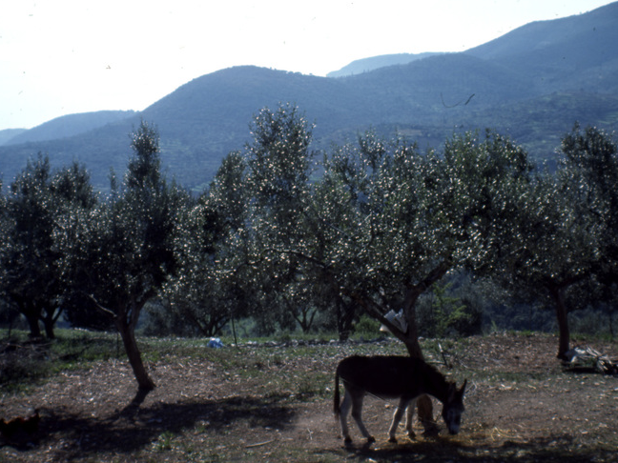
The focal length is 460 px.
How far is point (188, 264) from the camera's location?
1202 centimetres

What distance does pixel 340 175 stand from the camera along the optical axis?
1484 centimetres

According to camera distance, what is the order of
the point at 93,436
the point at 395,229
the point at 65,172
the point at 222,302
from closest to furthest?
the point at 395,229, the point at 93,436, the point at 222,302, the point at 65,172

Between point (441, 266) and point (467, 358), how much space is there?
40.5ft

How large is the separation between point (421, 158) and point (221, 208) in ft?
22.7

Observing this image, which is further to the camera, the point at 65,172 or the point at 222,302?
the point at 65,172

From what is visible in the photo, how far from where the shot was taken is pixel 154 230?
13.2m

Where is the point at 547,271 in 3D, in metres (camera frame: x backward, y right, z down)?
(-14.66, 7.44, 1.25)

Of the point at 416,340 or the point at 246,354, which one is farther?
the point at 246,354

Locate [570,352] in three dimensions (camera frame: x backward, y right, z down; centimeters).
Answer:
(-1960, 1083, 503)

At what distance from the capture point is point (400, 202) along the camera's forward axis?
9.20 metres

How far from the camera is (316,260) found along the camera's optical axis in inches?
351

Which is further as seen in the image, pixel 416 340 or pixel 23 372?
pixel 23 372

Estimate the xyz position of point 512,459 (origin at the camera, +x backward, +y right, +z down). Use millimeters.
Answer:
(-6844, 2938, 3298)

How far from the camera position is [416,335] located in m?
10.0

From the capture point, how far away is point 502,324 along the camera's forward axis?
4784 cm

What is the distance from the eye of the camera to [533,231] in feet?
34.9

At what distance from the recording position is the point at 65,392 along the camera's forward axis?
13.8m

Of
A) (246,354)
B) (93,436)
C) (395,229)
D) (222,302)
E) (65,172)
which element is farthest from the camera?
(65,172)

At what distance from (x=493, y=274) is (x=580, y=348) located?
14.0m

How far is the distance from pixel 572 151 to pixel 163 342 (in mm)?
23561

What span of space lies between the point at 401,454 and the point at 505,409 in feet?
16.2

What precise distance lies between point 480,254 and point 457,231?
703 millimetres
